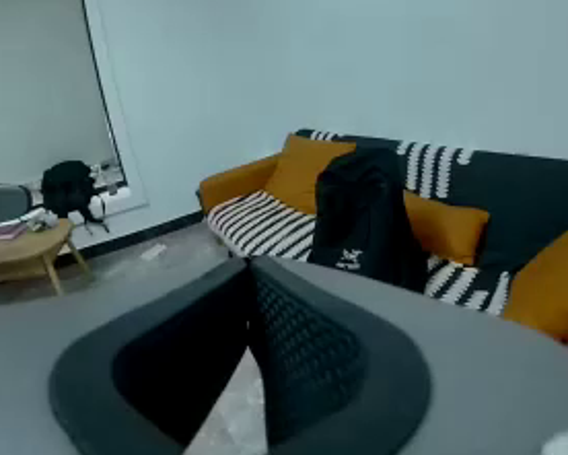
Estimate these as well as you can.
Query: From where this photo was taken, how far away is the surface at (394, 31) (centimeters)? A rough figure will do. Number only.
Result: 93
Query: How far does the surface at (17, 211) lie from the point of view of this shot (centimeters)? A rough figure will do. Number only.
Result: 17
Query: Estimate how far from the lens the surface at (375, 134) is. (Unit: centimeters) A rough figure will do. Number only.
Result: 124
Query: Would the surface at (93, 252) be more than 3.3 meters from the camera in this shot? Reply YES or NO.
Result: NO
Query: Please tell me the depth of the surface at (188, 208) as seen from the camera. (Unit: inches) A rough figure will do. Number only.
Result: 86
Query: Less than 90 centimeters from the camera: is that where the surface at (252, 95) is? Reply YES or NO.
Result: NO
